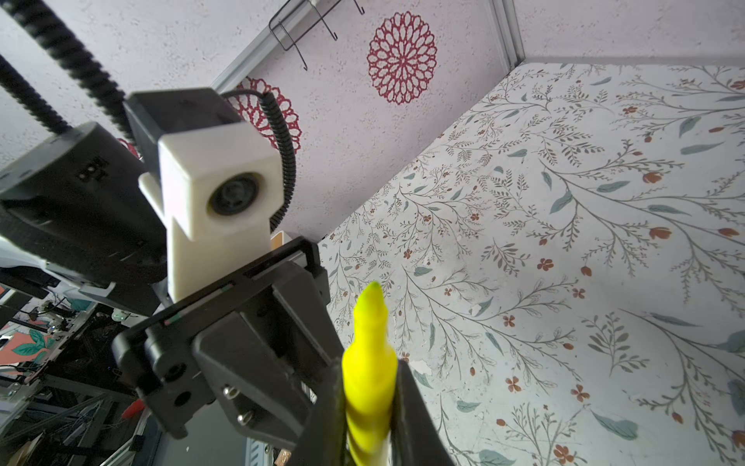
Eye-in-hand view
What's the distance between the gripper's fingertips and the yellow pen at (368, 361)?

3.1 cm

